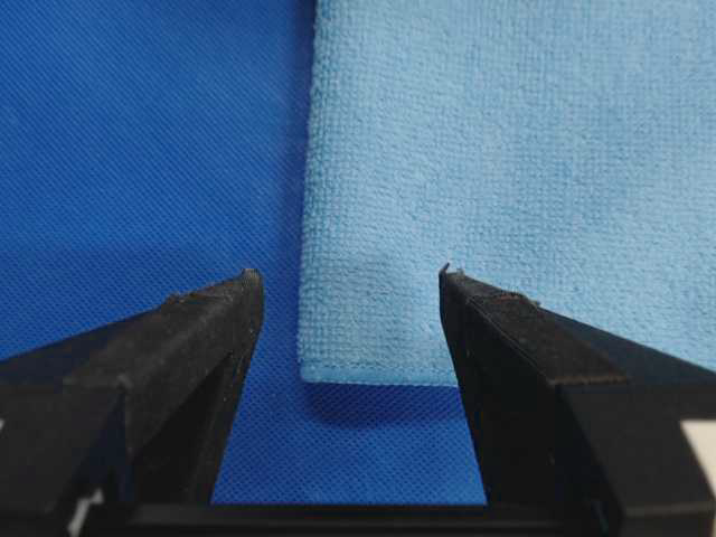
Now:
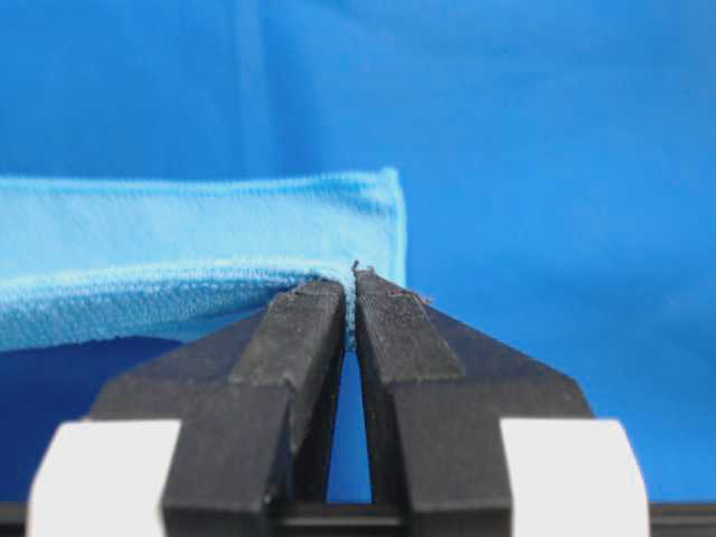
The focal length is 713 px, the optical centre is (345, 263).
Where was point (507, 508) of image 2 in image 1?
on the gripper
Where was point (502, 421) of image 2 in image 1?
on the gripper
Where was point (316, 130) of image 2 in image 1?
out of view
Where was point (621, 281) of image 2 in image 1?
out of view
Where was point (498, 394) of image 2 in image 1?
on the gripper
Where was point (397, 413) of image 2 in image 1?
on the gripper
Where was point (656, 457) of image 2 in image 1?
out of view
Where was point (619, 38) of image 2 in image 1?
out of view
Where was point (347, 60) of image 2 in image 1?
out of view
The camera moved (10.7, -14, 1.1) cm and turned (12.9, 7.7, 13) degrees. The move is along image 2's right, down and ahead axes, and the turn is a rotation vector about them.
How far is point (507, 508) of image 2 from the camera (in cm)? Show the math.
Match in image 1: it moves with the camera, so can't triangulate
Depth ~ 7.5 cm
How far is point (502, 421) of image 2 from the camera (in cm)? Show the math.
Match in image 1: it moves with the camera, so can't triangulate
Depth ~ 8.7 cm
